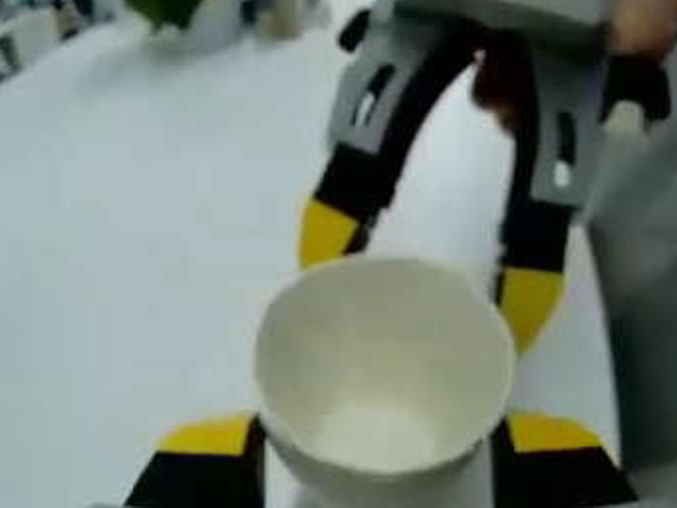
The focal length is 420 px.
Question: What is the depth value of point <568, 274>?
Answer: 27.4 cm from the camera.

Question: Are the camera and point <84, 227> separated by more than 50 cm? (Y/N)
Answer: N

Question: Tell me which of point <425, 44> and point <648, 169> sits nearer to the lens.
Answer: Point <425, 44> is closer.

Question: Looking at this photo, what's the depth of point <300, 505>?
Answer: It's roughly 18.1 cm from the lens.

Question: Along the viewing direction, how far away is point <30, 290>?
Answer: Maybe 28.2 cm.

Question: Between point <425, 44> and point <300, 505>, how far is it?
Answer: They're about 20.8 cm apart.

